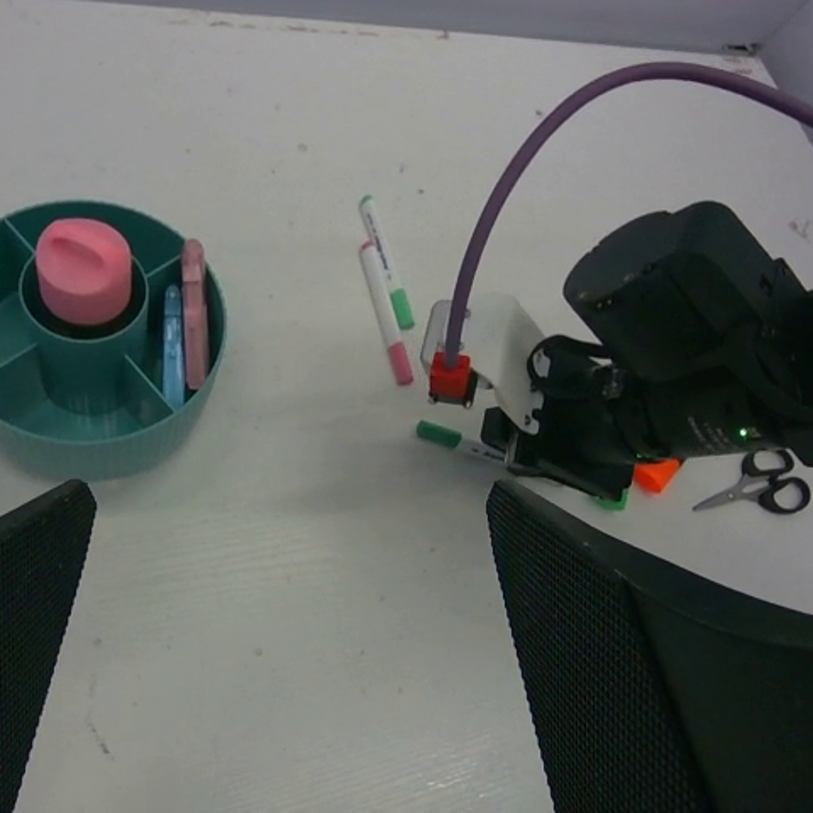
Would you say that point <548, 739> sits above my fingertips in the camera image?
No

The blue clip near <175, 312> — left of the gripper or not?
Yes

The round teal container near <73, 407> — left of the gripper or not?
Yes

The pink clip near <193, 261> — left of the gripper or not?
Yes

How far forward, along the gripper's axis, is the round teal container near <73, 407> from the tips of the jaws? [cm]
17.8

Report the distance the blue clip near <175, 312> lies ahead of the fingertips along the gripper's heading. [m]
0.212

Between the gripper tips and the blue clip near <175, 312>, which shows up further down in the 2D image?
The gripper tips

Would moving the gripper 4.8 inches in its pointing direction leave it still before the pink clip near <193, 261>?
Yes

